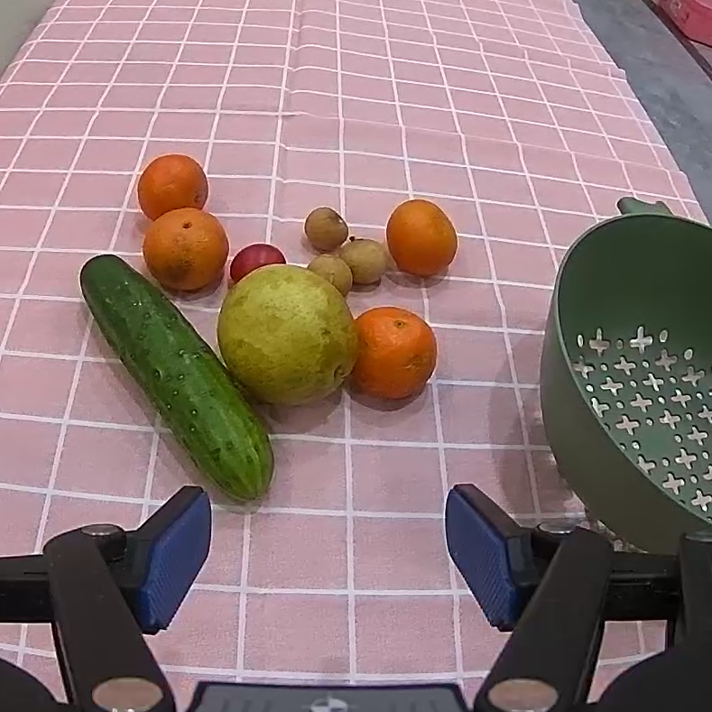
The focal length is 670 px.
Prompt: From the camera's view, which side of the green perforated colander faces away from the cucumber, left or right, so a sideways reach there won't hit the cucumber?
Response: right

Prompt: If we want the green perforated colander and the cucumber less likely to touch, which way should the cucumber be nudged sideways in the picture, right or left?
Response: left

